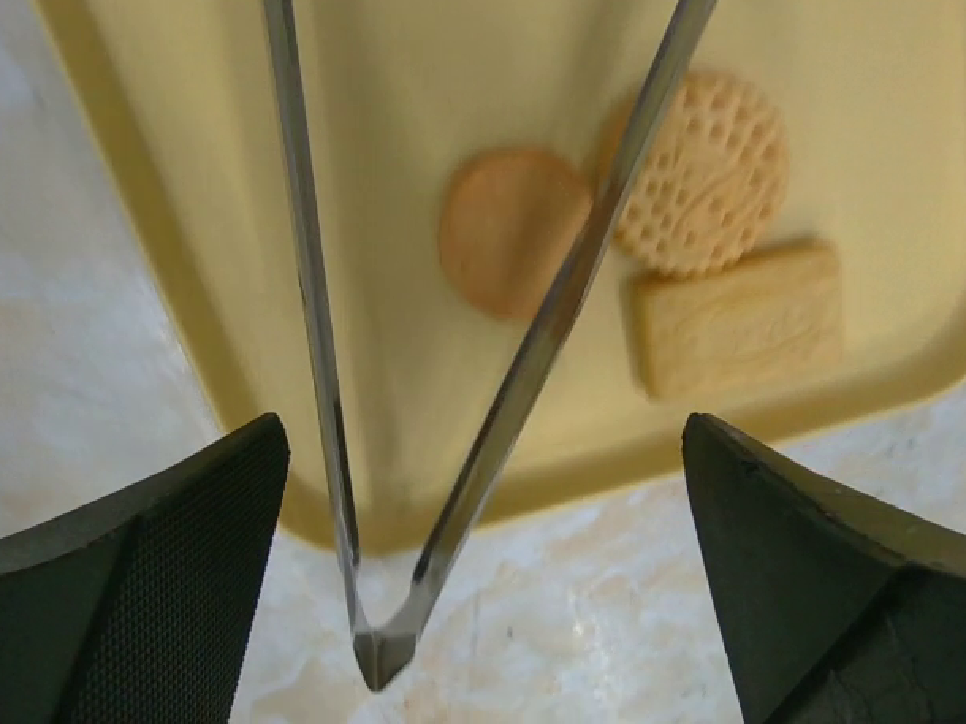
Prompt: Across the image, toward the yellow tray at (466, 59), which way does the dotted round biscuit at (708, 189) need to go? Left or right?
Response: Left

Prompt: To get the rectangular biscuit at (741, 327) over to the yellow tray at (466, 59), would it have to go right or left in the image?
Response: Left

Prompt: Does the dotted round biscuit at (708, 189) need to move down or up in the image so that it reaches the rectangular biscuit at (741, 327)?
Response: Down

